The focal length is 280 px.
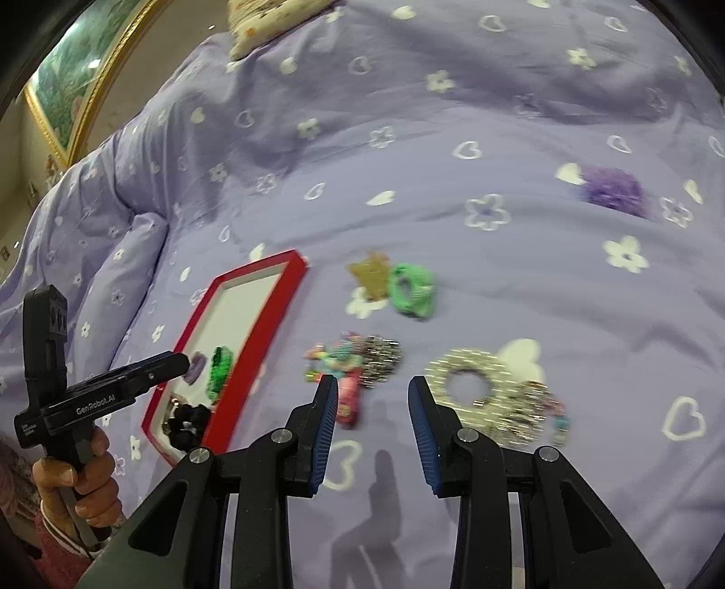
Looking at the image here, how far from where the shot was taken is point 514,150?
0.285 meters

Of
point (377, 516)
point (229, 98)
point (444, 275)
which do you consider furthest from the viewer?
point (229, 98)

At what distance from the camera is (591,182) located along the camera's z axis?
7.53 inches

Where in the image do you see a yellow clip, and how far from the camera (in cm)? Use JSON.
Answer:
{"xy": [369, 271], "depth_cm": 24.3}

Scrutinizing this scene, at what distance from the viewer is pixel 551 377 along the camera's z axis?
150 mm

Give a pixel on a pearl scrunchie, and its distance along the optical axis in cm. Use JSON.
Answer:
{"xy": [471, 376], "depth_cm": 17.7}

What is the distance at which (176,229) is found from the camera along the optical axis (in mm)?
644

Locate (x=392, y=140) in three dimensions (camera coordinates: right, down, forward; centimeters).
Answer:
(3.8, -27.4, 38.6)

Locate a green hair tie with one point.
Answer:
(410, 290)

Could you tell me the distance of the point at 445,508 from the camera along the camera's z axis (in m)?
0.129

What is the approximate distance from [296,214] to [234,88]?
327mm

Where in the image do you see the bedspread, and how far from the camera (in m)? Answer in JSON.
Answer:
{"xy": [453, 113], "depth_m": 0.337}

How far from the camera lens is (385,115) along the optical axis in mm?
382

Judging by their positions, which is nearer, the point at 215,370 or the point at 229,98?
the point at 215,370

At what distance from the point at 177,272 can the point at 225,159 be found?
0.299m

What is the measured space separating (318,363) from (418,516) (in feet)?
0.503

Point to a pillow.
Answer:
[268,22]

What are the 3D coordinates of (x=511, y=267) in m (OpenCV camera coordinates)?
(0.118, -0.036, 0.207)

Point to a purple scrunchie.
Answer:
[613, 190]

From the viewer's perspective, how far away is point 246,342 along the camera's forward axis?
0.840ft

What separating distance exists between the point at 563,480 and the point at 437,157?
38.7 centimetres

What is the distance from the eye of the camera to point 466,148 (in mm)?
322

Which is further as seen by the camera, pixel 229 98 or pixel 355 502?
pixel 229 98
